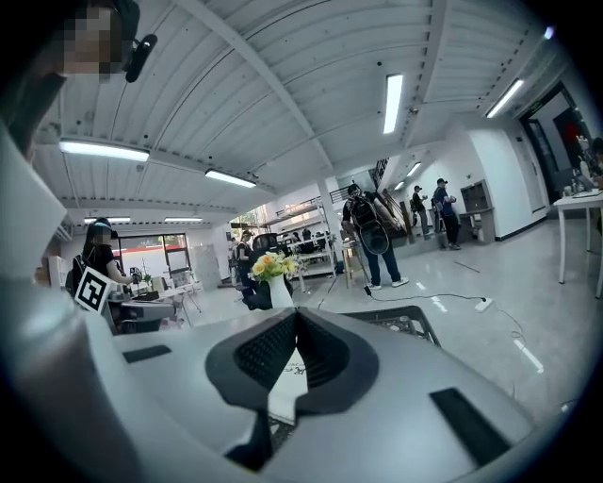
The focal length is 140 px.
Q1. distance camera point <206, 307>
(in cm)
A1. 304.6 cm

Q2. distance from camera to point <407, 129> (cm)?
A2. 219.8 cm

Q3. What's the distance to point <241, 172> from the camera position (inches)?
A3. 117.0 in

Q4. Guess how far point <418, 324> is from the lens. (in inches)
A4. 13.3 in

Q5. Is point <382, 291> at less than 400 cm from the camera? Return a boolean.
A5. True

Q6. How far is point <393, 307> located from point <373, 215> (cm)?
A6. 125.1 cm

